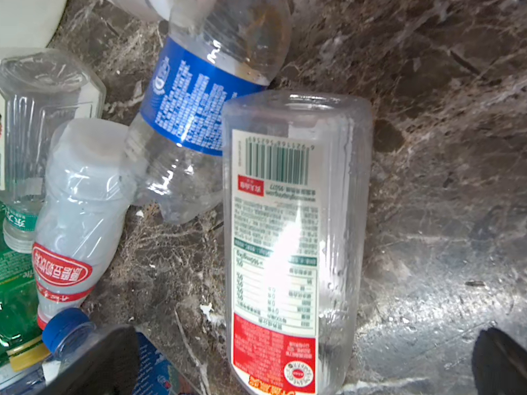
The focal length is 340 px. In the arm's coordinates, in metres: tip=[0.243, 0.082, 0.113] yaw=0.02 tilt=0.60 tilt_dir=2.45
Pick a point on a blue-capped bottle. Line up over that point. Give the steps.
Blue-capped bottle: pixel (228, 40)
Where the gripper would land: (385, 236)
Offset right in the image ≈ -0.061 m
Offset up in the image ≈ 0.094 m
Image right, in the arm's axes = (cos(yaw), sin(yaw)) = (cos(0.02), sin(0.02)) = (1.000, 0.020)
Image up, in the arm's axes = (-sin(yaw), cos(yaw)) = (-0.020, 1.000)
Move = offset right · image right + offset up · image up = -0.061 · (1.000, 0.020) + 0.094 · (-0.020, 1.000) = (-0.063, 0.093) m
Target = tip + move = (0.243, 0.082) + (-0.063, 0.093) = (0.180, 0.175) m
Length of the move = √((-0.063)² + 0.093²) = 0.112 m
Already lined up (within 0.02 m)? 0.112 ≥ 0.02, so no
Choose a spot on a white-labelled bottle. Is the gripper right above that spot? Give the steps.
White-labelled bottle: pixel (87, 200)
Where the gripper would land: (385, 236)
Offset right in the image ≈ -0.170 m
Offset up in the image ≈ 0.014 m
Image right, in the arm's axes = (cos(yaw), sin(yaw)) = (cos(0.02), sin(0.02)) = (1.000, 0.020)
Image up, in the arm's axes = (-sin(yaw), cos(yaw)) = (-0.020, 1.000)
Move = offset right · image right + offset up · image up = -0.170 · (1.000, 0.020) + 0.014 · (-0.020, 1.000) = (-0.170, 0.011) m
Target = tip + move = (0.243, 0.082) + (-0.170, 0.011) = (0.073, 0.093) m
Length of the move = √((-0.170)² + 0.011²) = 0.170 m
Lined up (within 0.02 m)? 0.170 ≥ 0.02, so no
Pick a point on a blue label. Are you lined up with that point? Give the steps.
Blue label: pixel (191, 88)
Where the gripper would land: (385, 236)
Offset right in the image ≈ -0.080 m
Offset up in the image ≈ 0.074 m
Image right, in the arm's axes = (cos(yaw), sin(yaw)) = (cos(0.02), sin(0.02)) = (1.000, 0.020)
Image up, in the arm's axes = (-sin(yaw), cos(yaw)) = (-0.020, 1.000)
Move = offset right · image right + offset up · image up = -0.080 · (1.000, 0.020) + 0.074 · (-0.020, 1.000) = (-0.081, 0.072) m
Target = tip + move = (0.243, 0.082) + (-0.081, 0.072) = (0.162, 0.154) m
Length of the move = √((-0.081)² + 0.072²) = 0.108 m
Lined up (within 0.02 m)? 0.108 ≥ 0.02, so no
